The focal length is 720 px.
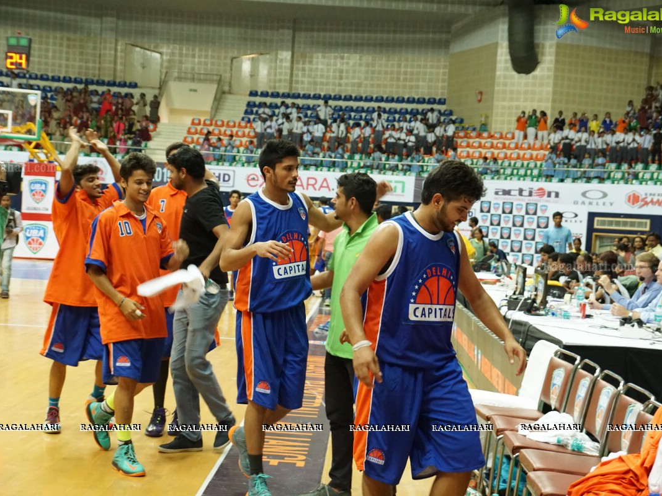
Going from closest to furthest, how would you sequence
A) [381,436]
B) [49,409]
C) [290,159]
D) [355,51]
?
[381,436], [290,159], [49,409], [355,51]

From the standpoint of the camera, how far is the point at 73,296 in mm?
5023

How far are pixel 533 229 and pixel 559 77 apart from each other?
30.0 ft

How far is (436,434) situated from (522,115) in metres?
23.4

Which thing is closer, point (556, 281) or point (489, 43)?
point (556, 281)

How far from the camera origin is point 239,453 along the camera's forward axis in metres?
4.74

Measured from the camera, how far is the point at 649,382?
5841 mm

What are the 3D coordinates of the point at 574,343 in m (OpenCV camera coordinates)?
(1.91, 0.75, 5.64)

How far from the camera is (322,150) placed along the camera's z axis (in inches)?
928

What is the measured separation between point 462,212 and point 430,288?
366 millimetres

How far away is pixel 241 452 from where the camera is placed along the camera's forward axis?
4.32m

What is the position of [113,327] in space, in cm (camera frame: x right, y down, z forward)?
(-135, 49, 444)

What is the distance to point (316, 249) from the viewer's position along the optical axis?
48.5 feet

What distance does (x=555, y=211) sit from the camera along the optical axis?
725 inches

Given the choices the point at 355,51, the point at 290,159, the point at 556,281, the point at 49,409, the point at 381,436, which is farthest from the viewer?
the point at 355,51

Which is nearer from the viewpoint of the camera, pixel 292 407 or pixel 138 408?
pixel 292 407

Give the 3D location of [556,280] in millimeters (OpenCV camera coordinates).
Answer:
(3488, 504, 11134)

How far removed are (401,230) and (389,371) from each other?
24.8 inches

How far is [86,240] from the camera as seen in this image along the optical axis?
519 centimetres

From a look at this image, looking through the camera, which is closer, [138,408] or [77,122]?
[138,408]

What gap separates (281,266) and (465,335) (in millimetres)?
4813

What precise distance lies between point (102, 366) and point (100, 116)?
23846mm

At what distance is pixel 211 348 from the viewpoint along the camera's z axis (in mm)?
5086
